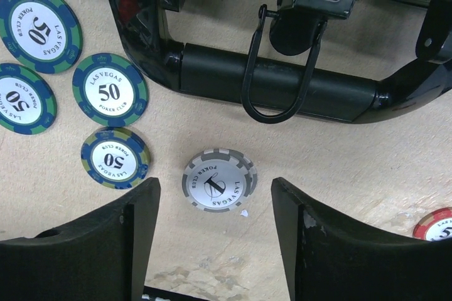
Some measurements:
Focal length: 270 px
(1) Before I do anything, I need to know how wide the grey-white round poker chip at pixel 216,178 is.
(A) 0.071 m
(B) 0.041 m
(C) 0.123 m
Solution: B
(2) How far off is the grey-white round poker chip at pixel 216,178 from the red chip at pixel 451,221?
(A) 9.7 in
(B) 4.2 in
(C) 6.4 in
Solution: C
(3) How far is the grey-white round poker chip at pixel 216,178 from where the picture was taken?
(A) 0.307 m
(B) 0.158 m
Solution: B
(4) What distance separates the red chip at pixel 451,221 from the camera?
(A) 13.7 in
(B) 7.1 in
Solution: B
